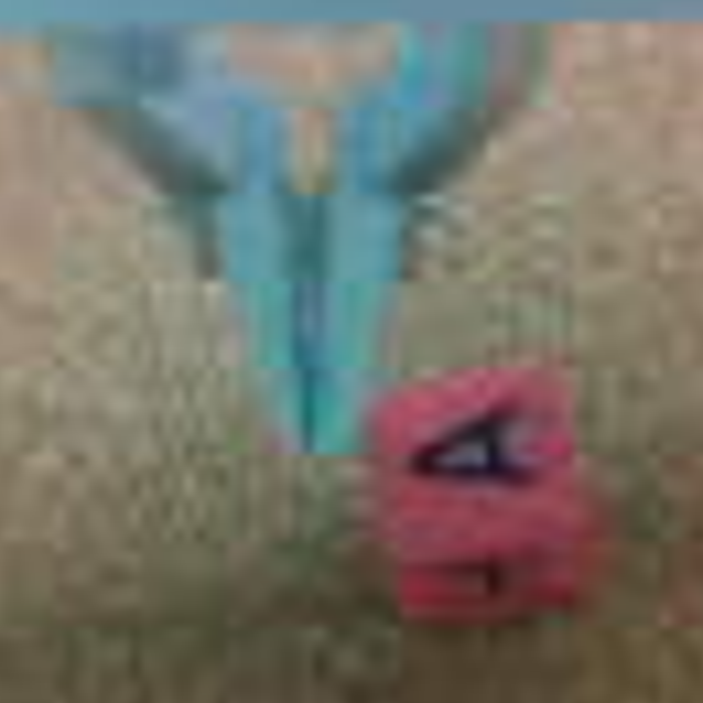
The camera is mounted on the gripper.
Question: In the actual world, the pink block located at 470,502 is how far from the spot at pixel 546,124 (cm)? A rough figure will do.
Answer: 12 centimetres

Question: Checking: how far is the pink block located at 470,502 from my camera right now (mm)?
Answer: 190 millimetres

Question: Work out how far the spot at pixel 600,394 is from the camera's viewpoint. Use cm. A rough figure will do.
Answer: 23 centimetres

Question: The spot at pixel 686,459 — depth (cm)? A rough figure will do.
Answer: 22 centimetres

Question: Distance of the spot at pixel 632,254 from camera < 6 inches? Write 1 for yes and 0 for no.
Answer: 0

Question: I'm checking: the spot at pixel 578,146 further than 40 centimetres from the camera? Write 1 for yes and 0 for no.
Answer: 0

